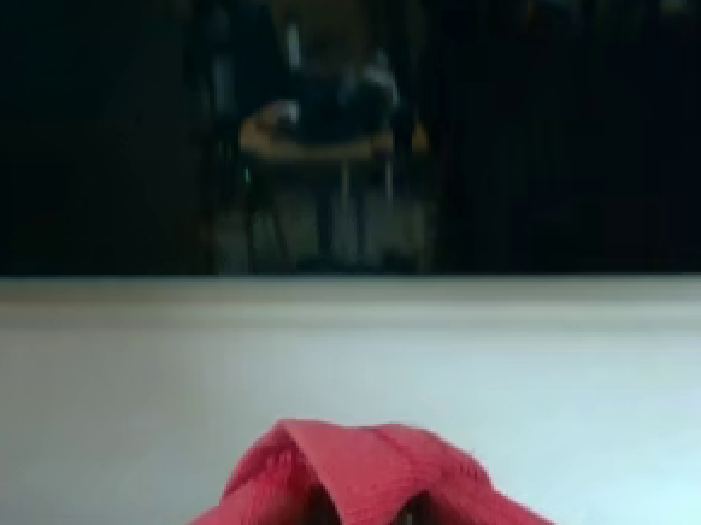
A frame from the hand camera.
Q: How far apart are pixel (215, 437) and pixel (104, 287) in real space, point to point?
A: Close to 7.4 in.
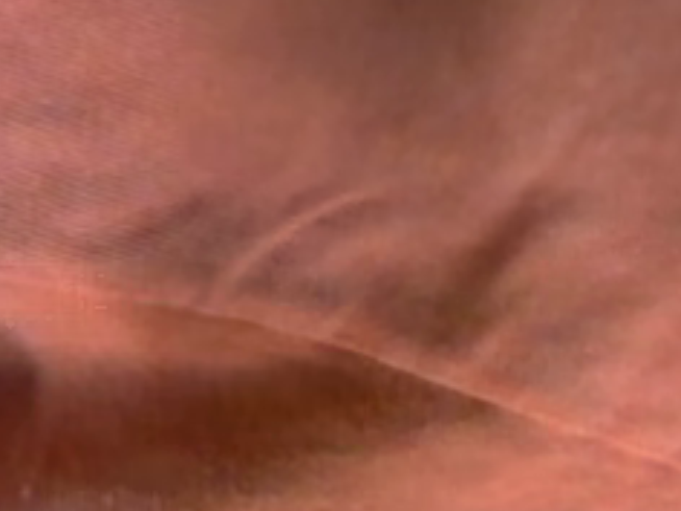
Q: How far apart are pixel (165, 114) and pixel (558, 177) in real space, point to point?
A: Close to 2.1 in.
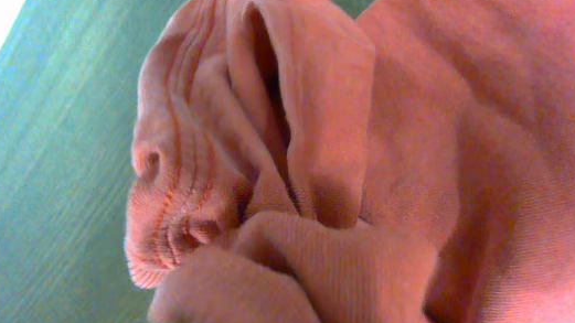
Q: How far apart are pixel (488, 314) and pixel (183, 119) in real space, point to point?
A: Close to 4.8 in.
